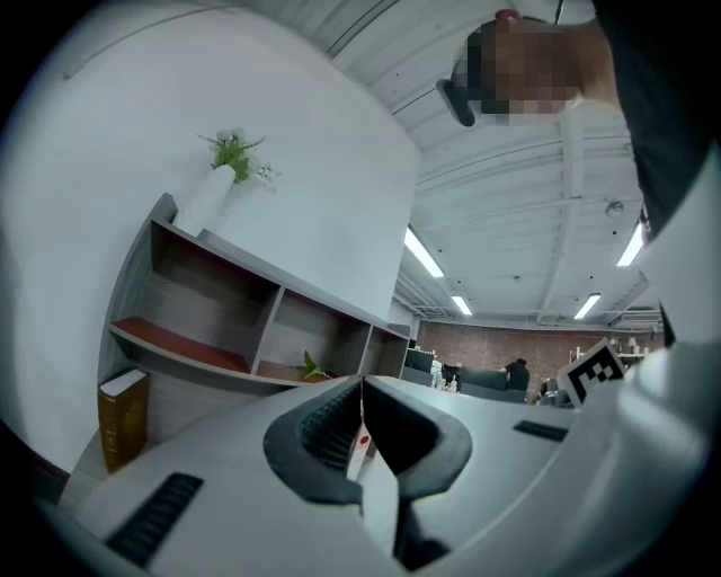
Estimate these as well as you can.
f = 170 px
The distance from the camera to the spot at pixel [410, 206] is 3.4 ft.
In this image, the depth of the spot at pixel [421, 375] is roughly 7.4 ft.
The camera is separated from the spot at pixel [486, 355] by 12.5 ft.
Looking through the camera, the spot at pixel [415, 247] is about 6.6 ft away.
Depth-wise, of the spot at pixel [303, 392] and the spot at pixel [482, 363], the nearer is the spot at pixel [303, 392].
